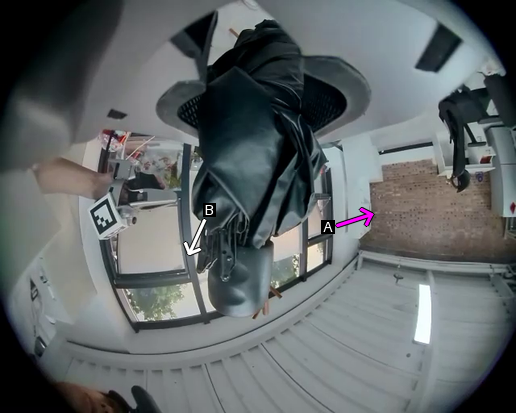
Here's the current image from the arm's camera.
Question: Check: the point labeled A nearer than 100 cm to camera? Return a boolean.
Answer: false

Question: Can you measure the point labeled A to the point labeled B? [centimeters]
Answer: about 374.7 cm

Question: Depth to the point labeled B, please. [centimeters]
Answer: about 107.0 cm

